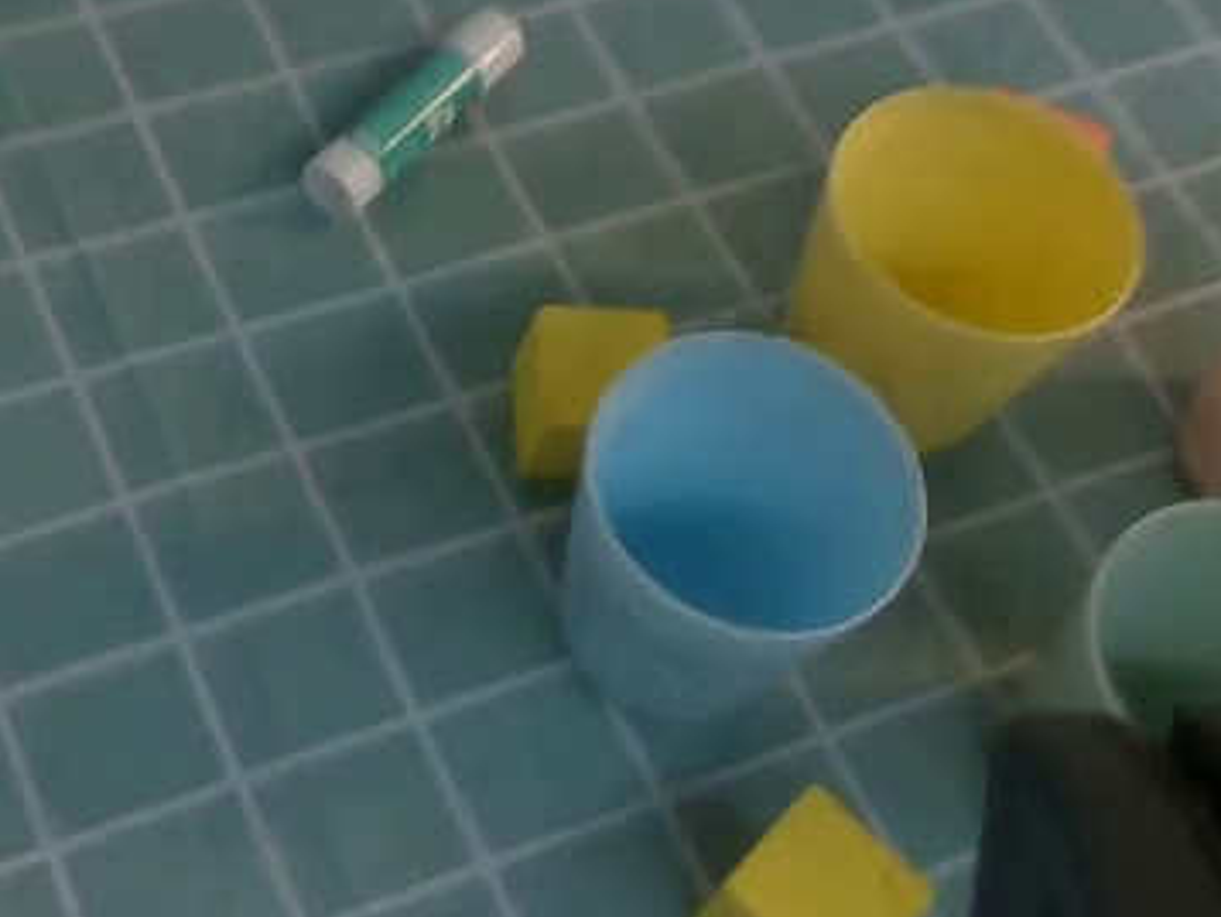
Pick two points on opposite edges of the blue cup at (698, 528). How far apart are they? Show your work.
Physical size ≈ 9.4 cm
Opposite edges: (565, 625), (876, 402)
Size in pixels = √((876 - 565)² + (625 - 402)²) = 383 px
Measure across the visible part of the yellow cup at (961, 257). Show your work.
Physical size ≈ 7.6 cm
Opposite edges: (838, 148), (1066, 351)
Size in pixels = √((1066 - 838)² + (351 - 148)²) = 305 px
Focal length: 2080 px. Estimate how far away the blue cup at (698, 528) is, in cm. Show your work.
Distance from the camera = focal length · physical size / size in pixels = 2080 · 9.4 / 383 = 51.0 cm
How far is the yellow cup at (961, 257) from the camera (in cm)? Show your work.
Distance from the camera = focal length · physical size / size in pixels = 2080 · 7.6 / 305 = 51.8 cm
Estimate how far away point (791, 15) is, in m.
0.658
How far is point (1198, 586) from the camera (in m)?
0.490
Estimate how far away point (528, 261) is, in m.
0.596
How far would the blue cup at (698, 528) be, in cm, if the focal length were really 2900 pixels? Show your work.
Distance from the camera = focal length · physical size / size in pixels = 2900 · 9.4 / 383 = 71.2 cm
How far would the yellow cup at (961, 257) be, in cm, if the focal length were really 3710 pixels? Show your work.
Distance from the camera = focal length · physical size / size in pixels = 3710 · 7.6 / 305 = 92.4 cm
